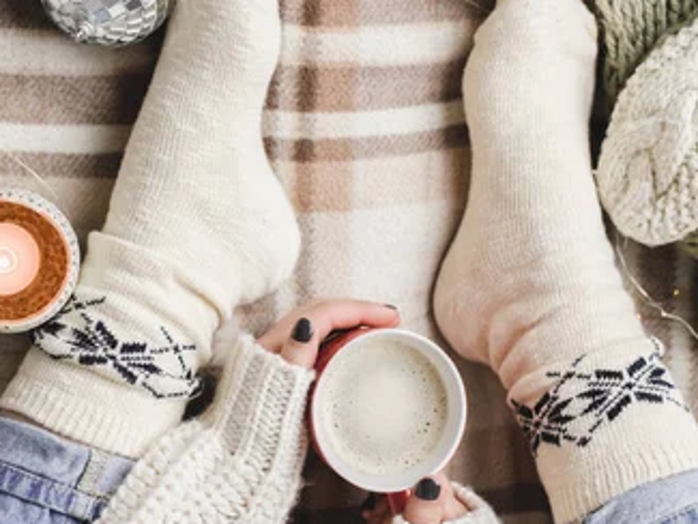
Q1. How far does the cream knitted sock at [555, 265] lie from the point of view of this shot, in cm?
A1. 104.3 cm

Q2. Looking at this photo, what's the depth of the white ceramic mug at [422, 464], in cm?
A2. 100.7 cm

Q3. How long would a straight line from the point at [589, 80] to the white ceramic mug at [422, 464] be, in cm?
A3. 26.3 cm

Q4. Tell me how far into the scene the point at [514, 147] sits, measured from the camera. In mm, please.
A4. 1058 mm

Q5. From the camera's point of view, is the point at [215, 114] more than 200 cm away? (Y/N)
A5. N

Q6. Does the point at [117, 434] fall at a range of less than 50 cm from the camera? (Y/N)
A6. N

